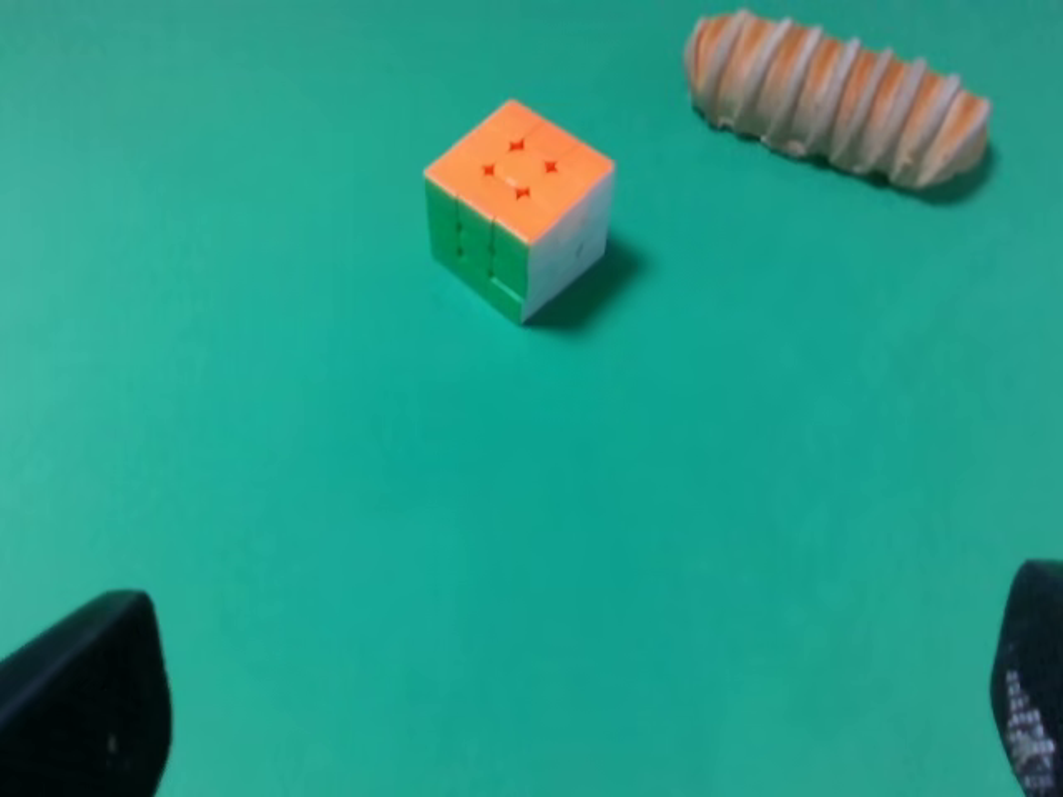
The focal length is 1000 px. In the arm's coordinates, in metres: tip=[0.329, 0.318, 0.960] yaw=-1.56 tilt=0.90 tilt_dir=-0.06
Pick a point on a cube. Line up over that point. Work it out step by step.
Cube: at (517, 206)
Spot straight below the gripper: below the image
Offset right in the image ≈ 0.006 m
Offset up in the image ≈ 0.224 m
Image right, in the arm's axes = (cos(yaw), sin(yaw)) = (cos(-1.56), sin(-1.56)) = (0.011, -1.000)
Image up, in the arm's axes = (-sin(yaw), cos(yaw)) = (1.000, 0.011)
Move = offset right × image right + offset up × image up = 0.006 × (0.011, -1.000) + 0.224 × (1.000, 0.011) = (0.224, -0.004) m
Target = tip + move = (0.329, 0.318) + (0.224, -0.004) = (0.553, 0.314) m
Length of the move = √(0.224² + (-0.004)²) = 0.224 m
Lined up to begin with (within 0.02 m)? 0.224 ≥ 0.02, so no
